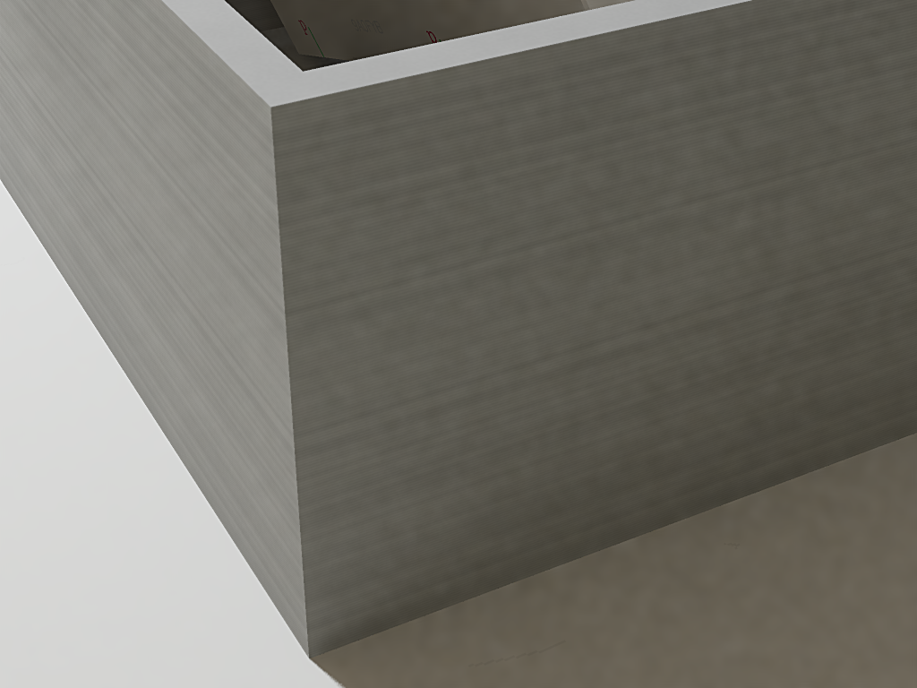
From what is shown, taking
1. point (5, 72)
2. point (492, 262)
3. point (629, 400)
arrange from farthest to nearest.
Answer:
point (5, 72) > point (629, 400) > point (492, 262)

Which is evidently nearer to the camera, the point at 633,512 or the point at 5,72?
the point at 633,512

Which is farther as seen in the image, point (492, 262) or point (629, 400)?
point (629, 400)

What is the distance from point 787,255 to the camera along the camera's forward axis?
0.329 metres

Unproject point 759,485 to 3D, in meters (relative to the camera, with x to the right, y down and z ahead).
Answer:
(0.068, 0.032, 0.363)

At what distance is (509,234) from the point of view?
29.0 cm

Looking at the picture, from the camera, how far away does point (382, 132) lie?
0.266m

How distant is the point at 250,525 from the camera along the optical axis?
1.094 feet

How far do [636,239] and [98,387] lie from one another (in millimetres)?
156

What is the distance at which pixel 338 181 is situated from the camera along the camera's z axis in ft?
0.875

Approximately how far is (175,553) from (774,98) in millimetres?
157

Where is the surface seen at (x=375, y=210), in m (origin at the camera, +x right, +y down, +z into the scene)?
(-0.014, -0.023, 0.273)

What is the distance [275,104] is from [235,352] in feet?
0.225

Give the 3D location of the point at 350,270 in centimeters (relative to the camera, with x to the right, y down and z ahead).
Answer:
(-1.9, -1.3, 27.7)

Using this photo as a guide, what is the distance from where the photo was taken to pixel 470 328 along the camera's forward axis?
0.297 meters

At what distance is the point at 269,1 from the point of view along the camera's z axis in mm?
570

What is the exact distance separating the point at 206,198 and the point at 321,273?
0.037 m

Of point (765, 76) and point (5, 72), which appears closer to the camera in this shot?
point (765, 76)

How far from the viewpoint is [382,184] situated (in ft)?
0.891

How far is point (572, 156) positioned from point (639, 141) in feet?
0.047

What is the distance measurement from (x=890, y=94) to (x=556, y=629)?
0.414ft

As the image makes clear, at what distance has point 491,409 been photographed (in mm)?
310

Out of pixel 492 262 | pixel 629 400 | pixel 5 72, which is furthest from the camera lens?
pixel 5 72
